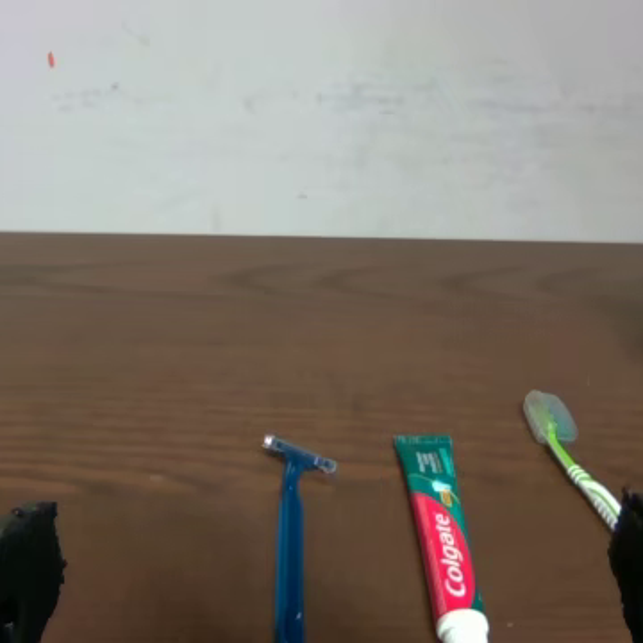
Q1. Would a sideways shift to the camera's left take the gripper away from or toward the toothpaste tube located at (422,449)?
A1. away from

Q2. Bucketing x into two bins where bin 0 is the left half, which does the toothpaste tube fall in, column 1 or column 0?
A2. column 1

